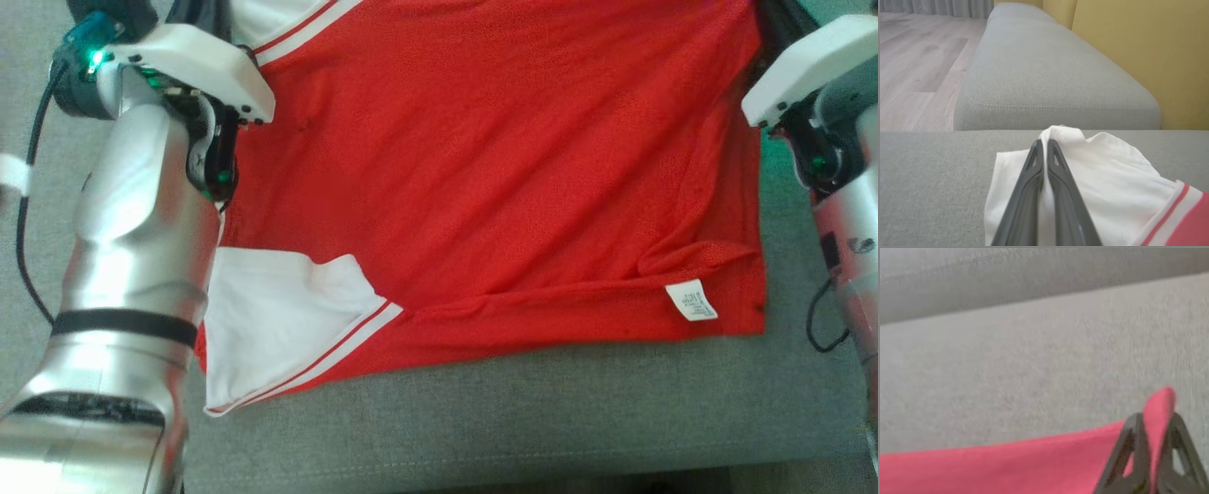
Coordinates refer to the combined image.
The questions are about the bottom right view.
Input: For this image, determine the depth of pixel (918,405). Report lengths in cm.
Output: 23.1 centimeters
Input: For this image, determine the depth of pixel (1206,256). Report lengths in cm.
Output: 35.5 centimeters
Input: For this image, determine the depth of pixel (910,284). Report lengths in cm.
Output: 45.9 centimeters
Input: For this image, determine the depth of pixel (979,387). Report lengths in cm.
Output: 22.2 centimeters
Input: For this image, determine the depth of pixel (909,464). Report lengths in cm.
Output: 18.5 centimeters
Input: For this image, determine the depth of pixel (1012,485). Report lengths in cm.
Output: 15.4 centimeters
